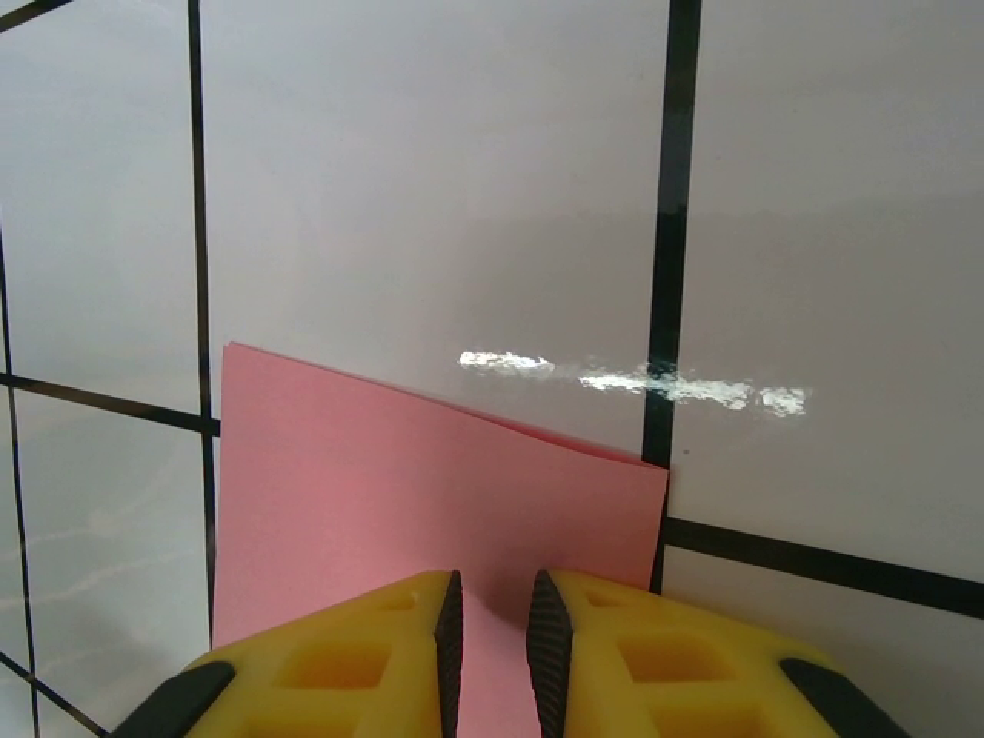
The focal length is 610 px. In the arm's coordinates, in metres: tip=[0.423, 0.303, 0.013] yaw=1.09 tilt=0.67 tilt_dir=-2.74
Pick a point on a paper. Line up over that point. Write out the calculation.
Paper: at (360, 485)
Spot straight below the gripper: (512, 594)
Offset right in the image ≈ -0.031 m
Offset up in the image ≈ 0.014 m
Image right, in the arm's axes = (cos(yaw), sin(yaw)) = (cos(1.09), sin(1.09)) = (0.462, 0.887)
Image up, in the arm's axes = (-sin(yaw), cos(yaw)) = (-0.887, 0.462)
Move = offset right * image right + offset up * image up = -0.031 * (0.462, 0.887) + 0.014 * (-0.887, 0.462) = (-0.027, -0.021) m
Target = tip + move = (0.423, 0.303) + (-0.027, -0.021) = (0.396, 0.282) m
Distance to move = sqrt((-0.027)^2 + (-0.021)^2) = 0.034 m
Lined up before the move (within 0.02 m)? 0.034 >= 0.02, so no
